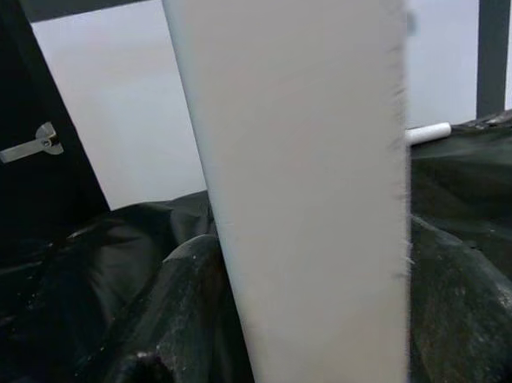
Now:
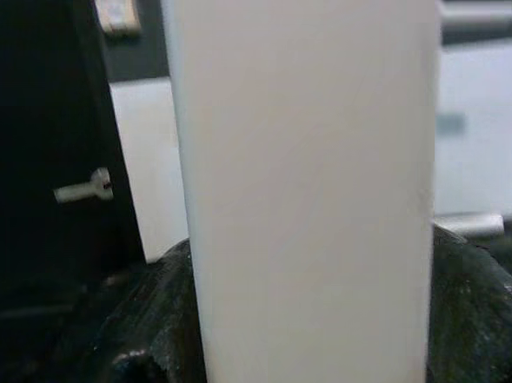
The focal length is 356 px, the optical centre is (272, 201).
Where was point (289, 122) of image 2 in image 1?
out of view
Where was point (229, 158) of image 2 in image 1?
out of view
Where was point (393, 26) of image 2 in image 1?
out of view
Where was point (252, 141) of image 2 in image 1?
out of view
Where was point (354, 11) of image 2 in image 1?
out of view
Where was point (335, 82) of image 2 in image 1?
out of view
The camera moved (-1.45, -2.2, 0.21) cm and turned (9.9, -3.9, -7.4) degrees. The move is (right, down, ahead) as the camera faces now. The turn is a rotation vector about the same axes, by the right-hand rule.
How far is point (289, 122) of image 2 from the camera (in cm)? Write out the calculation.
Match in image 1: out of view, so can't triangulate
Estimated depth ≈ 5.6 cm
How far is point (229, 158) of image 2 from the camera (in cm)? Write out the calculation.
Match in image 1: out of view, so can't triangulate
Estimated depth ≈ 5.7 cm
